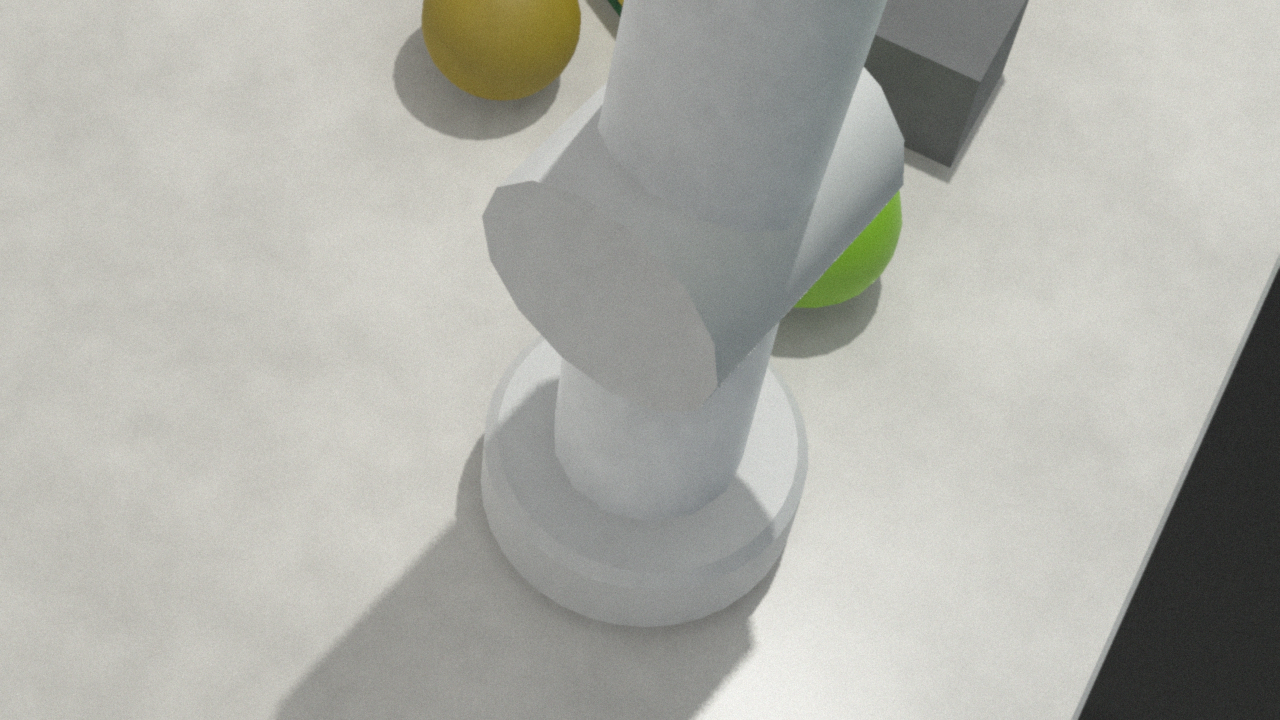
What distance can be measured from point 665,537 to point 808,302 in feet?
0.36

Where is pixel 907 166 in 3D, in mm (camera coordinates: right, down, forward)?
(97, -70, 876)

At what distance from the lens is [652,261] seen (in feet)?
1.98

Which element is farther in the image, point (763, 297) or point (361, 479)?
point (361, 479)

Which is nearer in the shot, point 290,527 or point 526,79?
point 290,527

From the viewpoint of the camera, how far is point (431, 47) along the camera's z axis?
0.85 m

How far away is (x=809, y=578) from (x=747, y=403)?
9.7 cm

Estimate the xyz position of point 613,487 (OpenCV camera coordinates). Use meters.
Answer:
(-0.008, 0.039, 0.737)

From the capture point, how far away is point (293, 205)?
0.84m

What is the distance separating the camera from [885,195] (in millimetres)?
658

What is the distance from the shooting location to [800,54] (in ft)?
1.80

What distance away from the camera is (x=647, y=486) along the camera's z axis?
2.402ft

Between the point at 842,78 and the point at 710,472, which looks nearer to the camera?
the point at 842,78

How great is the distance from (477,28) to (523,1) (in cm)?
1.8

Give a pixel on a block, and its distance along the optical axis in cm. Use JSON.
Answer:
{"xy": [941, 66], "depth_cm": 83.7}

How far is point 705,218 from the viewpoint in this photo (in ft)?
1.99

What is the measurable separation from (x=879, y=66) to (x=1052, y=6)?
10.6 centimetres

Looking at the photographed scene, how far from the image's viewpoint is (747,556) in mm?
751
